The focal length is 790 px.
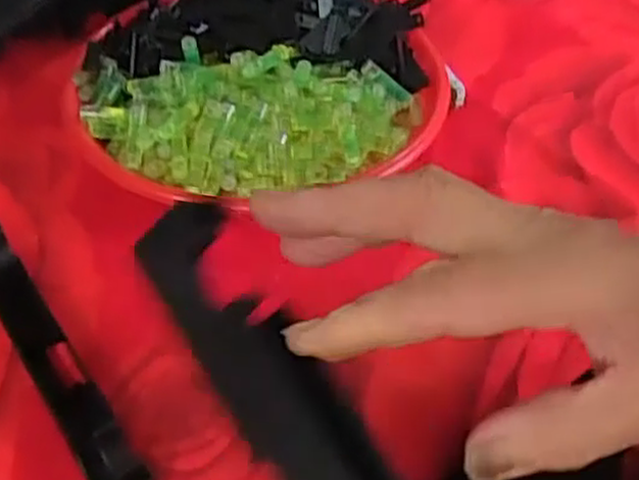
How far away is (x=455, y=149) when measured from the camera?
50.8 cm

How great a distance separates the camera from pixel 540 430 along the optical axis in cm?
22.9

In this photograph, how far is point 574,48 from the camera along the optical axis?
25.31 inches

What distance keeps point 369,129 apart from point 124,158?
15.3cm

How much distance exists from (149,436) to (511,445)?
20.6 centimetres

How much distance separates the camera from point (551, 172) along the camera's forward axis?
51.7cm

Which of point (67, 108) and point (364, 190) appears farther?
point (67, 108)

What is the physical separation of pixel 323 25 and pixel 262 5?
0.05m

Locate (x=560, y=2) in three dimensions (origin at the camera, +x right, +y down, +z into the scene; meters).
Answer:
(0.208, -0.204, 0.691)

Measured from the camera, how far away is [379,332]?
229 mm

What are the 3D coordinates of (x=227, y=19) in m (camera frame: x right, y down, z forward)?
(-0.061, -0.144, 0.525)

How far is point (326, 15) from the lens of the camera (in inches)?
20.74

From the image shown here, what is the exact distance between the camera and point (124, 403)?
390mm

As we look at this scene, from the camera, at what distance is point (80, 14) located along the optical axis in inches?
25.72

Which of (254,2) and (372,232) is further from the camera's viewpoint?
(254,2)

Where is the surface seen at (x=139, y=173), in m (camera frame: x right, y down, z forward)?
(-0.111, -0.041, 0.486)

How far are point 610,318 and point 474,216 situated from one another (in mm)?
50

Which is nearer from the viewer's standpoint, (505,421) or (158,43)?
(505,421)

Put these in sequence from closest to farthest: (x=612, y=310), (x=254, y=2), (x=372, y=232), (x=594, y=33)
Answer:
(x=612, y=310) → (x=372, y=232) → (x=254, y=2) → (x=594, y=33)

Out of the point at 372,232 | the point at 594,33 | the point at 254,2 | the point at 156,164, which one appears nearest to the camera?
the point at 372,232

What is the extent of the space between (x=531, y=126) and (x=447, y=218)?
32.4 cm

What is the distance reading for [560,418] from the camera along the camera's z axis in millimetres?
228

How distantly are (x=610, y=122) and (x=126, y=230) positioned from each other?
0.34 metres
